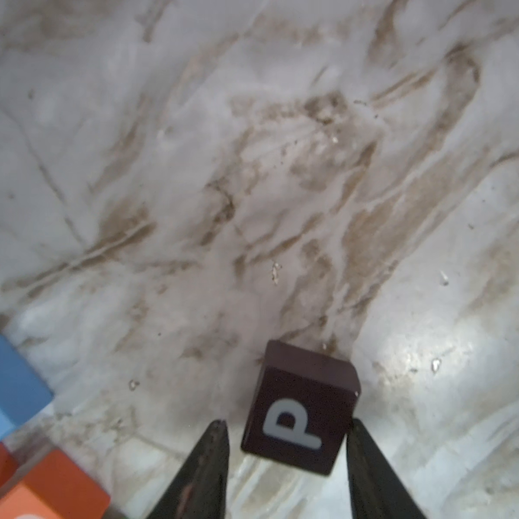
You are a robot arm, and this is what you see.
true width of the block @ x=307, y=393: 2.9 cm.
